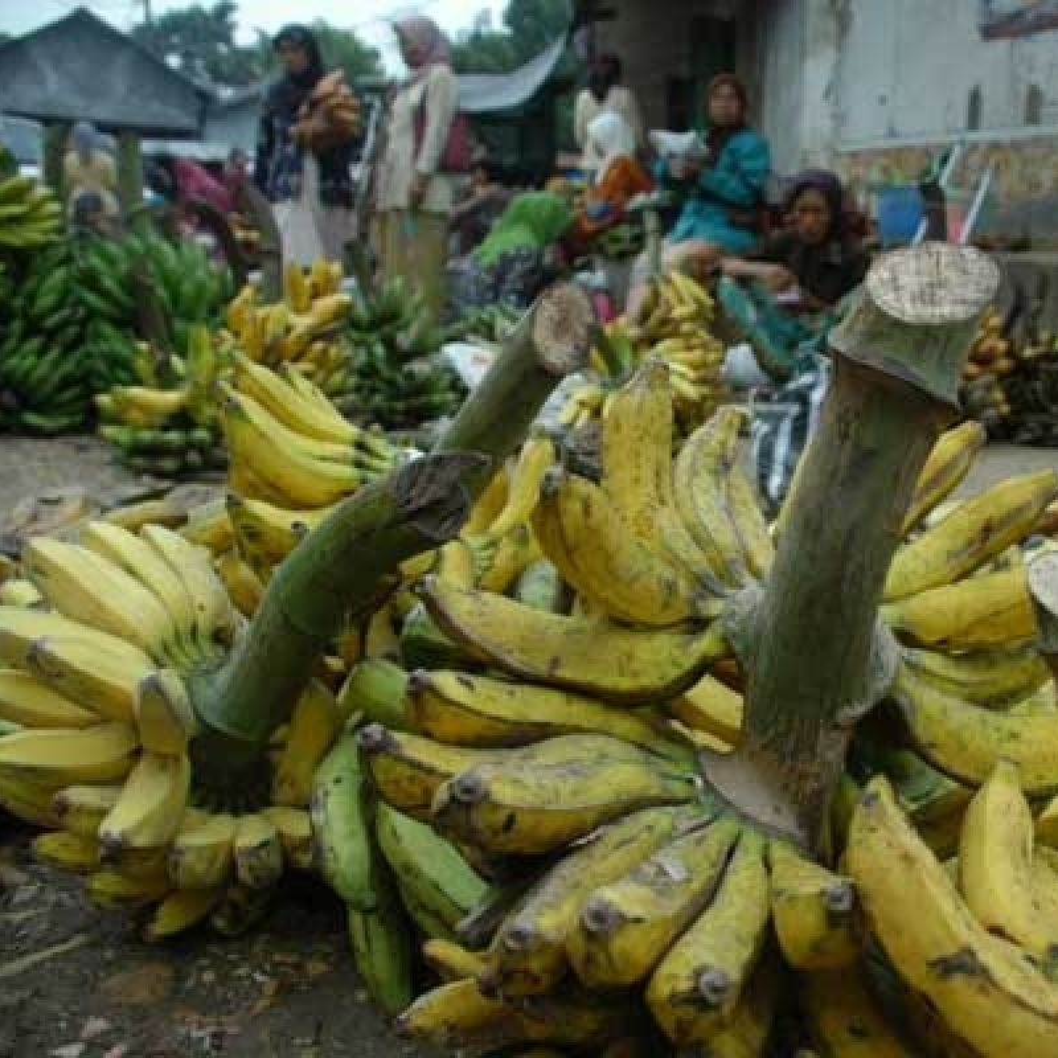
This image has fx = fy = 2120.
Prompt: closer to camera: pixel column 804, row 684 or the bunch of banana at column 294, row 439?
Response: Pixel column 804, row 684.

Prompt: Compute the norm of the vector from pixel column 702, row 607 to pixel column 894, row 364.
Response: 0.31 m.

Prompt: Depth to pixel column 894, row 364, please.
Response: 1.34 m.

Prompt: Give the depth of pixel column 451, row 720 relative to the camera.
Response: 1.51 m.

